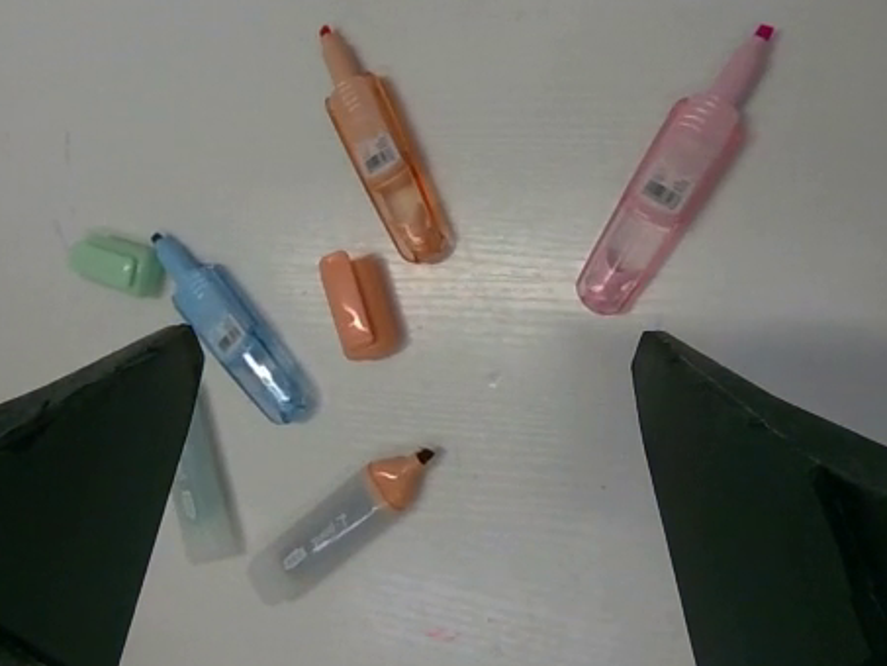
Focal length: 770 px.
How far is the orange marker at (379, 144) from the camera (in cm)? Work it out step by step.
Actual span ≈ 2.5 cm
Opposite edges: (352, 158), (406, 131)
Apparent span = √((406 − 352)² + (158 − 131)²) = 60 px
Distance from the camera = focal length × actual span / apparent span = 770 × 2.5 / 60 = 32.1 cm
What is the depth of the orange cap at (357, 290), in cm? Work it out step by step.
Actual span ≈ 4.5 cm
Opposite edges: (346, 252), (378, 357)
Apparent span = √((378 − 346)² + (357 − 252)²) = 110 px
Distance from the camera = focal length × actual span / apparent span = 770 × 4.5 / 110 = 31.5 cm
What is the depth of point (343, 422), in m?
0.331
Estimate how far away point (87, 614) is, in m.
0.106
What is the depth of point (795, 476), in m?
0.082
